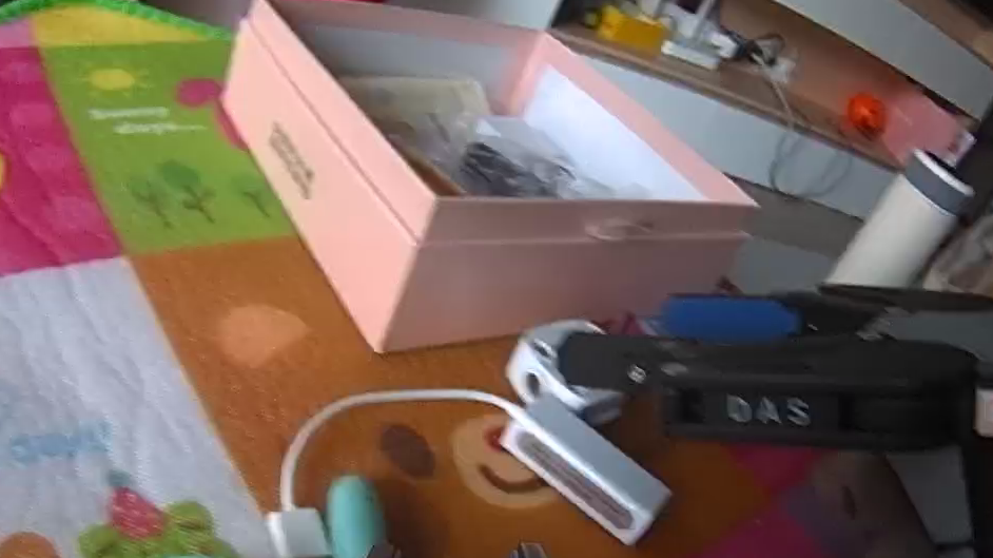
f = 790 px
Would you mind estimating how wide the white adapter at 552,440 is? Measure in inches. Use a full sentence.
The white adapter at 552,440 is approximately 1.0 inches in width.

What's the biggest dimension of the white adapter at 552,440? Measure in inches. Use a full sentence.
From one end to the other, the white adapter at 552,440 is roughly 2.3 inches.

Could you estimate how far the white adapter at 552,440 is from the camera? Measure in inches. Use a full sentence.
The camera sees the white adapter at 552,440 at a depth of 10.6 inches.

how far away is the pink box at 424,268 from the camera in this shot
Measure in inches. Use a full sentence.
The pink box at 424,268 lies at roughly 10.8 inches from the camera.

